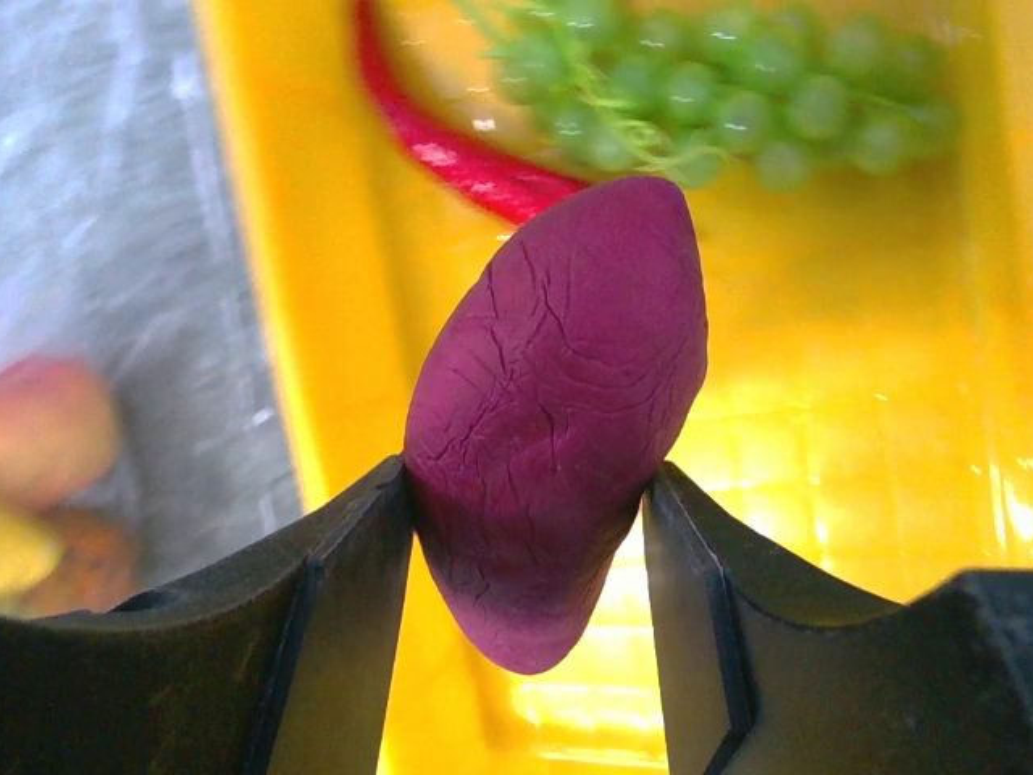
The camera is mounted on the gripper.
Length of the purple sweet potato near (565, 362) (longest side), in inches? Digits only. 3.6
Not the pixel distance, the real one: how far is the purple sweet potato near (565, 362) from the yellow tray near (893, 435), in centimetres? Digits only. 17.2
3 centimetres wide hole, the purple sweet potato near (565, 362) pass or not no
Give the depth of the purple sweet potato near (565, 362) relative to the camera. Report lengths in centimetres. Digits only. 11.2
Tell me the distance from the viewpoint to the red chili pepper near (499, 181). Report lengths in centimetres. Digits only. 24.5
